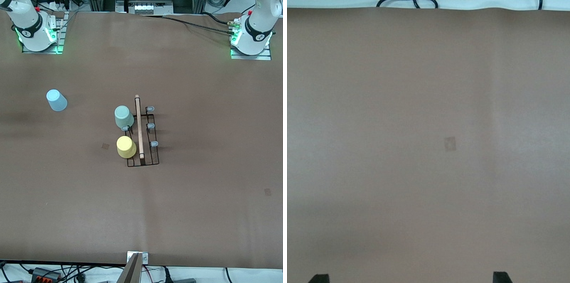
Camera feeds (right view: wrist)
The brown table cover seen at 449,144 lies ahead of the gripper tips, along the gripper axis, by 427 millimetres.
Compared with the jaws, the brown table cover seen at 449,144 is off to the right.
